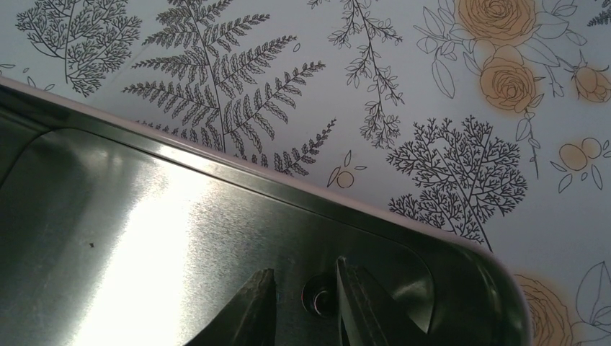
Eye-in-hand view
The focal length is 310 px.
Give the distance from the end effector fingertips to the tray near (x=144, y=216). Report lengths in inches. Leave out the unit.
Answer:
3.0
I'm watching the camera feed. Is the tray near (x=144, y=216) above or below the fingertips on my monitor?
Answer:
above
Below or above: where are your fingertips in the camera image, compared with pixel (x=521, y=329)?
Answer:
above
